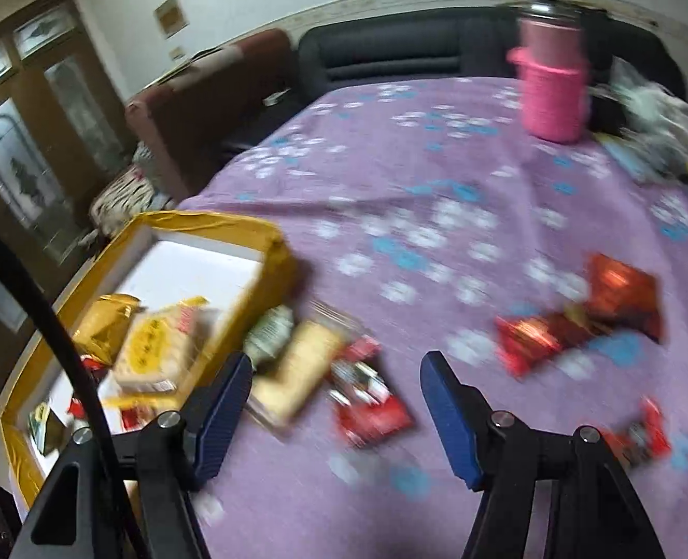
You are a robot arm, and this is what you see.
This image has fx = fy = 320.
Input: What's the extra depth of point column 323, row 64 beyond point column 322, row 367?
Output: 1.050 m
Input: Report the depth value at point column 188, row 271.
Output: 0.285 m
Input: Give an estimate of the distance between point column 323, row 64 and point column 258, row 378.
Output: 1.488 m
Input: What is the distance between the camera and point column 212, row 80?
Output: 1.078 m
Input: Point column 462, row 447 and point column 238, row 310: which of them is farther from the lens?
Output: Point column 238, row 310
Input: Find the depth of point column 258, row 378.
Output: 0.187 m
